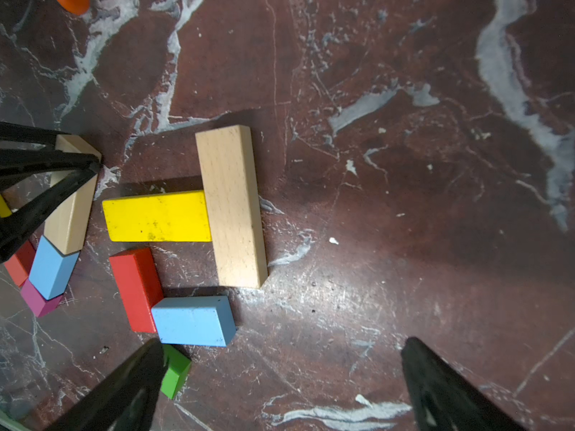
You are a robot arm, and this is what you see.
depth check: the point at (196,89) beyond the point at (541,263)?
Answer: Yep.
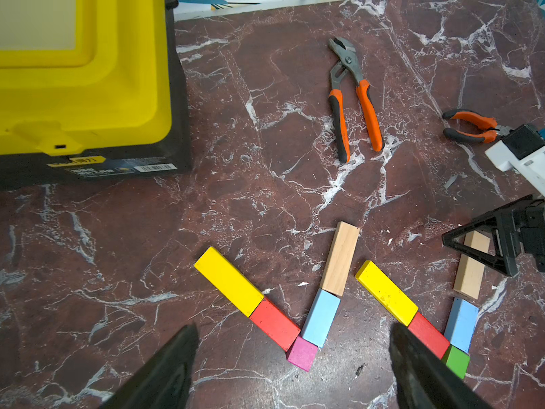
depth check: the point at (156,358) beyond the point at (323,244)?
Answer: Nope.
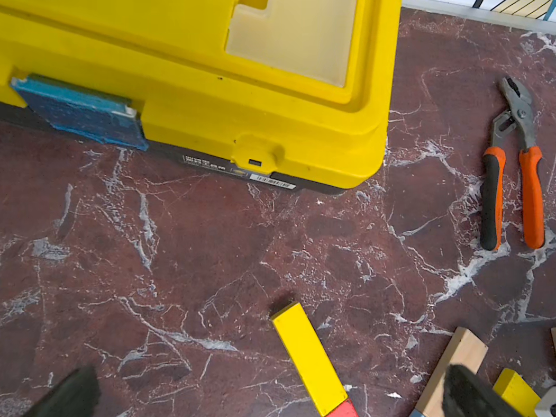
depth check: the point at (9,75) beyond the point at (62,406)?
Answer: Yep.
